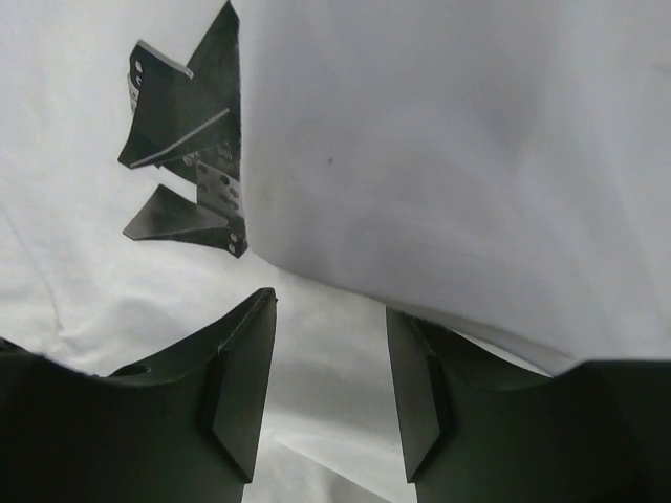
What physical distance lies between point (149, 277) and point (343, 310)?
0.305ft

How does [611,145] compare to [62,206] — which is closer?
[611,145]

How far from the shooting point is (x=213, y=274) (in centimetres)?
17.3

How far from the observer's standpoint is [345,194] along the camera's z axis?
13.7 cm

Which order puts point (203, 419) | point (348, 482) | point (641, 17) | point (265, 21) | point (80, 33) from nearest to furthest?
point (203, 419), point (641, 17), point (265, 21), point (80, 33), point (348, 482)

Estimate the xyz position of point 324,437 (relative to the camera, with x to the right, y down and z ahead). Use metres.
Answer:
(-0.006, 0.093, 0.205)

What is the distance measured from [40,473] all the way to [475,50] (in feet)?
0.388

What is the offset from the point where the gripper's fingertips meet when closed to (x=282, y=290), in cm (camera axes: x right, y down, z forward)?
(-1.9, -0.2, 1.6)

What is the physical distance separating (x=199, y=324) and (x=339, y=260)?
85 millimetres

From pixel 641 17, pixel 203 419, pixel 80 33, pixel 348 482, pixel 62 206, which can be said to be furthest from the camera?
pixel 348 482

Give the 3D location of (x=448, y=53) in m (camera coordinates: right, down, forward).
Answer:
(0.029, -0.052, 0.108)

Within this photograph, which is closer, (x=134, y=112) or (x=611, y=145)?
(x=611, y=145)

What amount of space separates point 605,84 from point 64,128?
0.600ft

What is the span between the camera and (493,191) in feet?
0.402

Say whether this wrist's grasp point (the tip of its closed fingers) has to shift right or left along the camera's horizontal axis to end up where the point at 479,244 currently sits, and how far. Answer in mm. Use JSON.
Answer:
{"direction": "right", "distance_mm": 48}

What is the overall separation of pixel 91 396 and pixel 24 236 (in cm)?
20.4

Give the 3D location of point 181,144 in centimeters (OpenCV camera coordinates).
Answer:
(-5.6, -3.8, 14.7)

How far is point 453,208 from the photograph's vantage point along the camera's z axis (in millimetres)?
128

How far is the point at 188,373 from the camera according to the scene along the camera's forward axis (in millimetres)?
72

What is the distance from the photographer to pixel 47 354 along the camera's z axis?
0.250 m

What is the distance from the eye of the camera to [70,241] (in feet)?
0.631

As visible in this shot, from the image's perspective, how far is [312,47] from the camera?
0.117 m

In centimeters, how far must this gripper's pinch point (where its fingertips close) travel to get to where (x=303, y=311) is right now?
2.2

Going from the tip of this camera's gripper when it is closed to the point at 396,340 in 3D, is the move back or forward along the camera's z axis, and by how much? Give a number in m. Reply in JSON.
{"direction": "back", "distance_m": 0.024}

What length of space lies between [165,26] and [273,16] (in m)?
0.038

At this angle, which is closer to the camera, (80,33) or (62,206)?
(80,33)

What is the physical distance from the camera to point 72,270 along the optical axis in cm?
20.3
